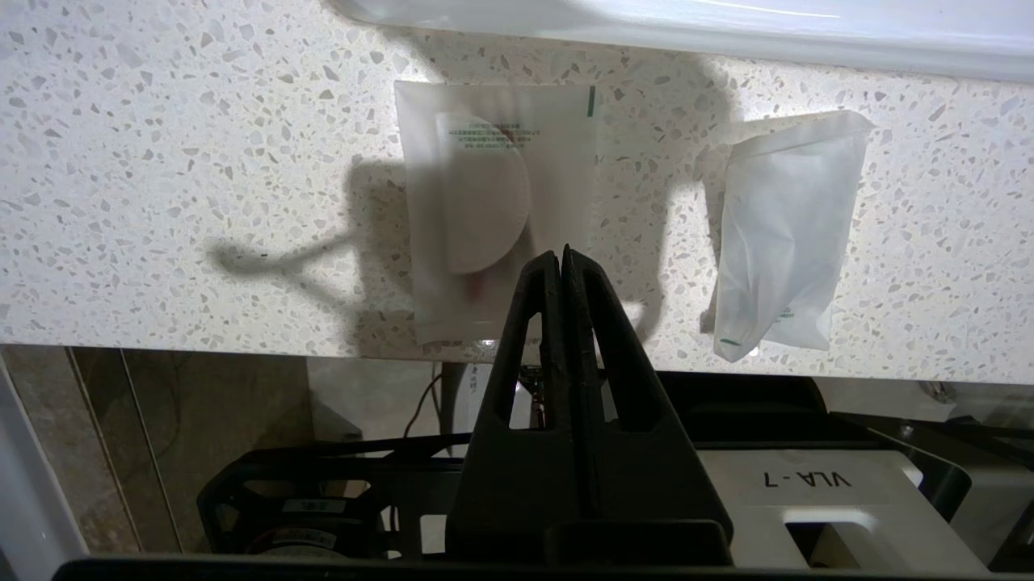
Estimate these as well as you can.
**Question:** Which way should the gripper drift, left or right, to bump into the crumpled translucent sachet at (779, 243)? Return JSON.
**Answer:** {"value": "right"}

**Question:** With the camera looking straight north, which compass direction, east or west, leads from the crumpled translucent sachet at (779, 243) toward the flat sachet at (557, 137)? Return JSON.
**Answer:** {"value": "west"}

